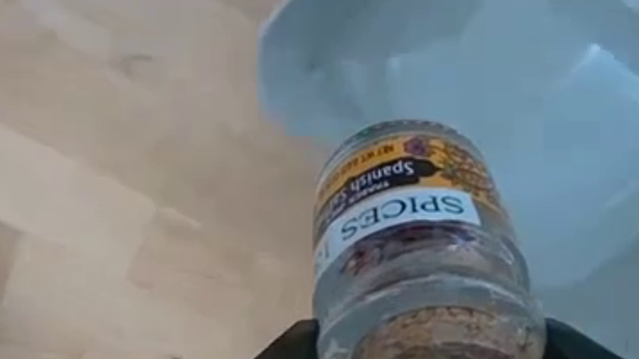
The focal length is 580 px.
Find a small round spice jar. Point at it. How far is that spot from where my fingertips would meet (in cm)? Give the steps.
Where the fingertips would meet: pixel (428, 341), depth ≈ 10.9 cm
Small round spice jar: pixel (432, 324), depth ≈ 8.3 cm
Forward = object depth − fingertip depth = 8.3 − 10.9 = -2.6 cm
Right of the fingertips ≈ -0.2 cm
Down from the fingertips ≈ -0.7 cm
Straight-line distance = √(forward² + right² + down²) = √((-2.6)² + (-0.2)² + (-0.7)²) = 2.7 cm
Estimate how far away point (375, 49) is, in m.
0.231
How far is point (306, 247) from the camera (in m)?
0.275
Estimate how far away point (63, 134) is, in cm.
24.7
